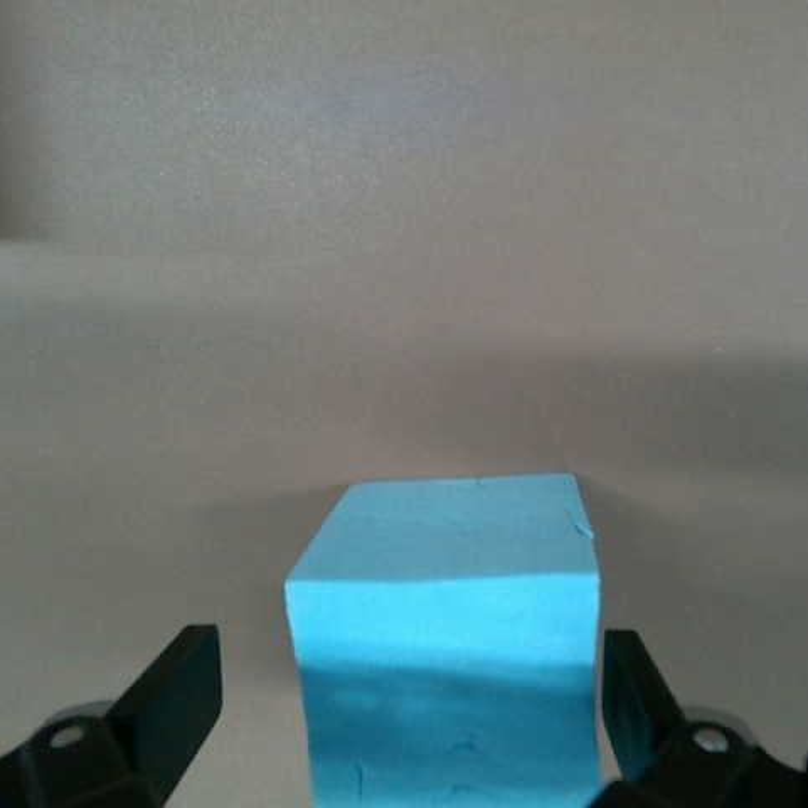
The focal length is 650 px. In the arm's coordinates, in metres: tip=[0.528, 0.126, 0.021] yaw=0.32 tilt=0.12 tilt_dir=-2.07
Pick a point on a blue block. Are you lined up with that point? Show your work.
Blue block: at (448, 648)
Where the gripper would land: (417, 643)
Gap right in the image ≈ 0.012 m
Gap up in the image ≈ 0.019 m
Image right, in the arm's axes = (cos(yaw), sin(yaw)) = (cos(0.32), sin(0.32)) = (0.949, 0.315)
Image up, in the arm's axes = (-sin(yaw), cos(yaw)) = (-0.315, 0.949)
Move = gap right * image right + gap up * image up = 0.012 * (0.949, 0.315) + 0.019 * (-0.315, 0.949) = (0.005, 0.022) m
New position = tip + move = (0.528, 0.126) + (0.005, 0.022) = (0.533, 0.148) m
Distance to move = sqrt(0.005^2 + 0.022^2) = 0.023 m
Lined up (within 0.02 m)? 0.023 >= 0.02, so no
